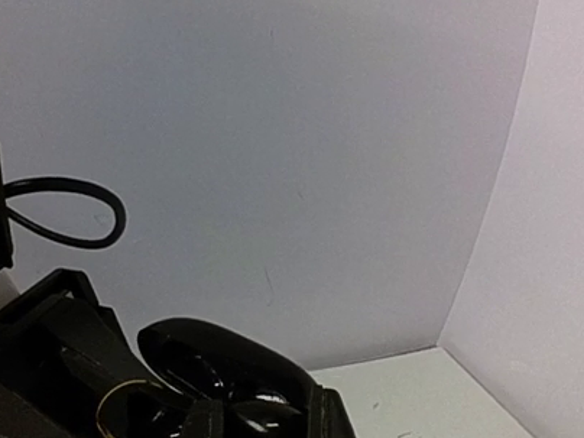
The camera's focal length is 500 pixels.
depth from camera for the point at [46, 110]
(Unit: inches) Answer: The point at [46, 110] sits about 16.8 inches away.
Straight-line distance, the point at [230, 379] to the point at [419, 305], in inches? Answer: Roughly 27.8 inches.
Is the point at [279, 5] less than 9 inches out from the lens? Answer: no
Would you say the point at [419, 305] sits under 40 inches away from the camera? Answer: yes
Which is the far one, the point at [214, 386] or the point at [62, 198]? Answer: That's the point at [62, 198].
depth of the point at [282, 161]
(Unit: inches) Answer: 22.0 inches from the camera.
